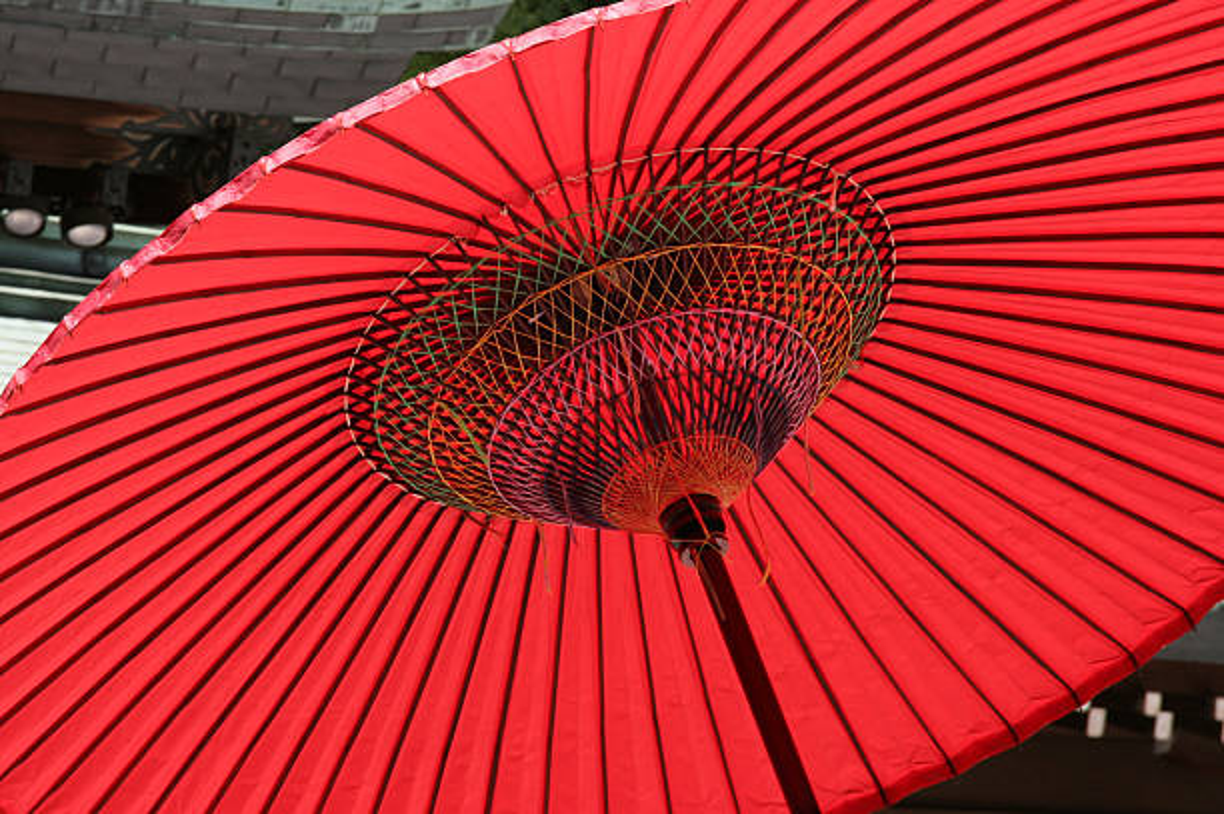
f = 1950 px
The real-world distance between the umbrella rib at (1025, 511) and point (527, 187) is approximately 2.6 ft.
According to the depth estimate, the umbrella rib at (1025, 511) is 8.2 ft from the camera.
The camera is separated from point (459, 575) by 8.3 ft.
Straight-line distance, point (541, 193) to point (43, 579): 2.4 ft.
